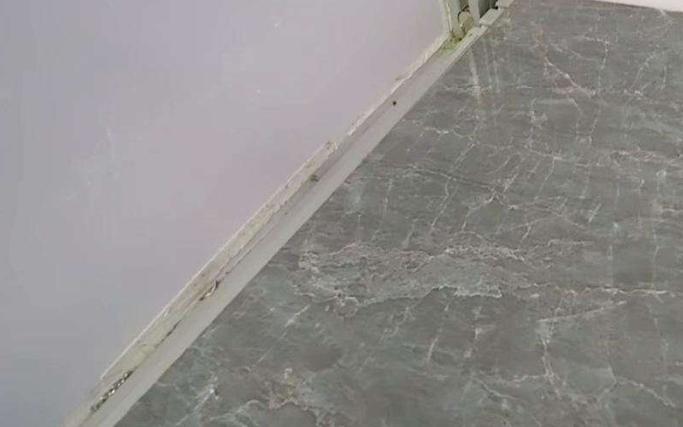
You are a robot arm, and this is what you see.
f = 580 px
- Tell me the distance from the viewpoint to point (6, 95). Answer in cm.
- 28.2 cm
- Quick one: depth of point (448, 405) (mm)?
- 210 mm
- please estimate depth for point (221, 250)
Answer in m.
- 0.360 m
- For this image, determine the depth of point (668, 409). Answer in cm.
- 17.7 cm
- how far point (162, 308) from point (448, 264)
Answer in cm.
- 15.6 cm
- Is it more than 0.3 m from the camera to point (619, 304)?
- no
